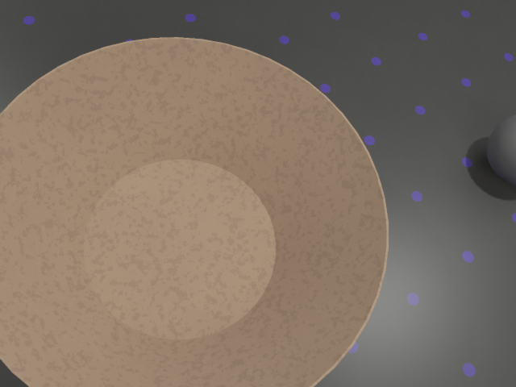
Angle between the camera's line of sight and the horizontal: 63°
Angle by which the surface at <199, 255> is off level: 0°
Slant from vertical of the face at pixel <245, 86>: 40°
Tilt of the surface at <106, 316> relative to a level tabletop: 48°
